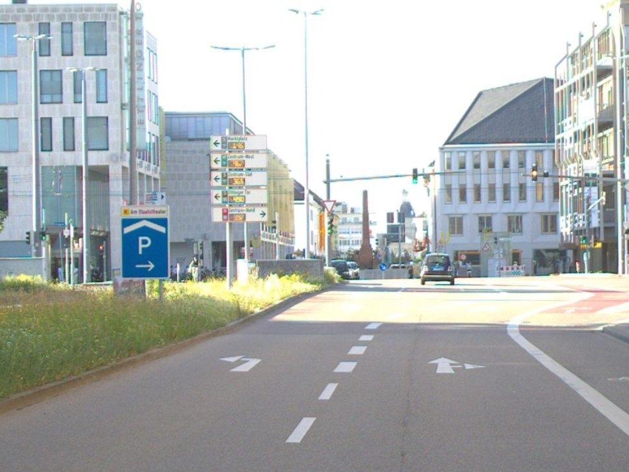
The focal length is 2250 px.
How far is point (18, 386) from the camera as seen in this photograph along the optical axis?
22.2 metres

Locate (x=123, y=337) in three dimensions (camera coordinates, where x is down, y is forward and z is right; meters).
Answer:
(1.34, 30.18, -2.55)

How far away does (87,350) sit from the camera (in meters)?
26.7

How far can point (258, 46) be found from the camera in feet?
258

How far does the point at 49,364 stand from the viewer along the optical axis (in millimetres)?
24304

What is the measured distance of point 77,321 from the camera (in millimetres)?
29169

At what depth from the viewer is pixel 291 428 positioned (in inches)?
797

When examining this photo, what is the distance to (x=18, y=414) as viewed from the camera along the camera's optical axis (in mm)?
21196

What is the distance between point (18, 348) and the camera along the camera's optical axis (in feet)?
77.2

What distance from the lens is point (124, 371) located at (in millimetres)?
28513
